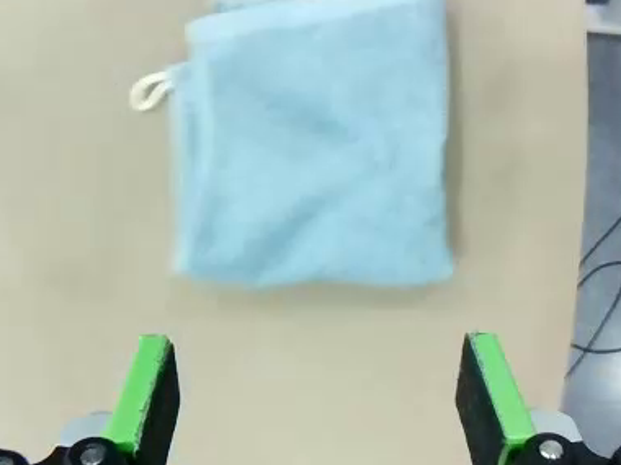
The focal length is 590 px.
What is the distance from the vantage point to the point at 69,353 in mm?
437

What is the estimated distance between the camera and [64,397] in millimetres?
441

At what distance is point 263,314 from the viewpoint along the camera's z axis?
392mm

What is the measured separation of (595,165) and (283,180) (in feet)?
3.234

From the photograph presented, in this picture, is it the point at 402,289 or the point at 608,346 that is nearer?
the point at 402,289

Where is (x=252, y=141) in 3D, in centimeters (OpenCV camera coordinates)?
(-3.6, -5.7, 36.5)

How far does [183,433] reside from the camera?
41.2 cm

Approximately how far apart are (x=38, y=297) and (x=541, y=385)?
0.379 metres

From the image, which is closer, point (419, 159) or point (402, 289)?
point (419, 159)

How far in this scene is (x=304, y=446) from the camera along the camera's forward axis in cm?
38.8

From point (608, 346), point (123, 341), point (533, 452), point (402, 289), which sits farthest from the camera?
point (608, 346)

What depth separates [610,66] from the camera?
3.626ft

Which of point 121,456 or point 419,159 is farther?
point 419,159

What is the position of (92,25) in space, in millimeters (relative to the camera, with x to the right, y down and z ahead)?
(-170, -161, 422)

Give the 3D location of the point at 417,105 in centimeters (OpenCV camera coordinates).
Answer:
(6.1, -7.2, 32.7)

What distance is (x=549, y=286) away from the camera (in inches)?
13.49

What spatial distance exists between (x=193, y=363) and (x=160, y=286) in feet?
0.194

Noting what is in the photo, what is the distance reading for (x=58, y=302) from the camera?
0.438m

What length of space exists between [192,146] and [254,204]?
2.87 inches

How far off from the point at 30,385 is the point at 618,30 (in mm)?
1206

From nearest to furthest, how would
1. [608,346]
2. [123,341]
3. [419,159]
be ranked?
1. [419,159]
2. [123,341]
3. [608,346]

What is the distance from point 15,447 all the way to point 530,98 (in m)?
0.497

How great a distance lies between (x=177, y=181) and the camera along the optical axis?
0.402 meters
